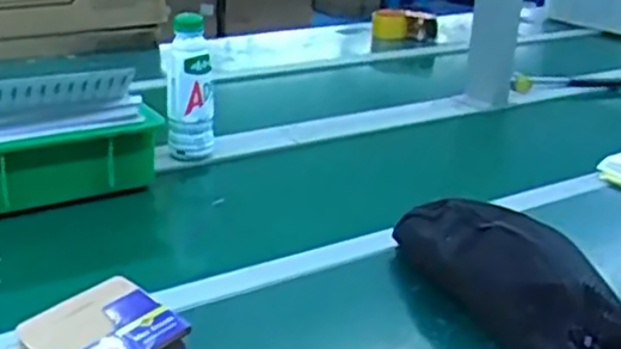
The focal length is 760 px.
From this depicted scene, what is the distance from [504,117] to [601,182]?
1.386 ft

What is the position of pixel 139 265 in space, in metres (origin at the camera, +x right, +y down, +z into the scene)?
(-0.236, 0.126, 1.044)

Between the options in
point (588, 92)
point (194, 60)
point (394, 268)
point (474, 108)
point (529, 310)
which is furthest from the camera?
point (588, 92)

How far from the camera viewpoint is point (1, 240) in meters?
0.856

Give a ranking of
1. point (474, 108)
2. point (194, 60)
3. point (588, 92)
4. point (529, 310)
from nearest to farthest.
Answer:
point (529, 310) → point (194, 60) → point (474, 108) → point (588, 92)

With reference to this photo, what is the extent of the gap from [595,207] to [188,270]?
583 millimetres

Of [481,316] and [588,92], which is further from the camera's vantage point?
[588,92]

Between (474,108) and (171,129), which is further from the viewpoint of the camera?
(474,108)

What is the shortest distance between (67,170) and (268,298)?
1.022 ft

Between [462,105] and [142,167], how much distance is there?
26.43 inches

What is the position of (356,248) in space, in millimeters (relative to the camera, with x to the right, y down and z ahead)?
(52, 84, 865)

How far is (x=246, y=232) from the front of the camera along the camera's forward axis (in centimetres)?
118.9

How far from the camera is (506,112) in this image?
1476 mm

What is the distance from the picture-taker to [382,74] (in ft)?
5.780

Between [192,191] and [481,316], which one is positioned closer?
[481,316]

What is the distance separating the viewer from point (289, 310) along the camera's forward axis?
0.829 meters

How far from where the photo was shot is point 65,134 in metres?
0.903

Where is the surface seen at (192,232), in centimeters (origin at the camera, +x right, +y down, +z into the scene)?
(-17.1, 8.4, 110.0)

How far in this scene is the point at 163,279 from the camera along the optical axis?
1077 millimetres

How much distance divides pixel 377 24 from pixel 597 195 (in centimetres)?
113.1

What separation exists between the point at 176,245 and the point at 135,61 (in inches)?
32.62

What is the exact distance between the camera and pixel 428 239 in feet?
2.629

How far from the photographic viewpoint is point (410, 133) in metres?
1.345
